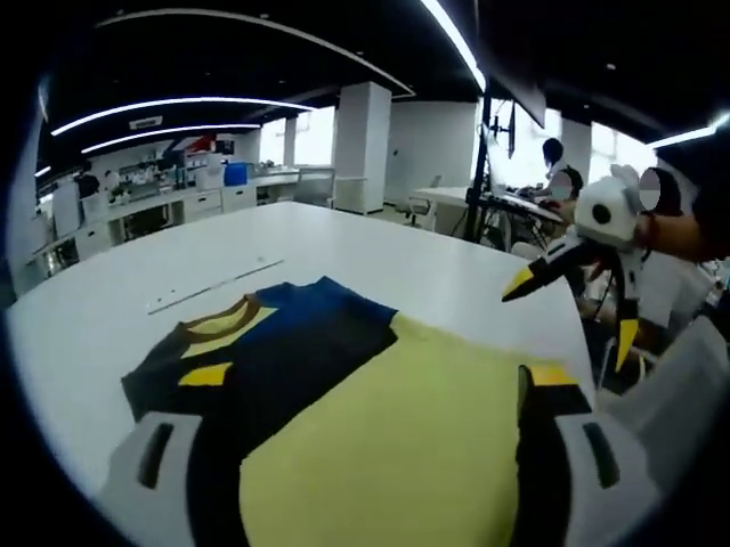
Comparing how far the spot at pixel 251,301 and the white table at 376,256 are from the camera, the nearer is the spot at pixel 251,301.
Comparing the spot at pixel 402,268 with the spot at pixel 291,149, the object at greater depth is the spot at pixel 291,149.
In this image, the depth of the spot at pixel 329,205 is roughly 99 in.
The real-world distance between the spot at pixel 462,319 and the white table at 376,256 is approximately 10 in.
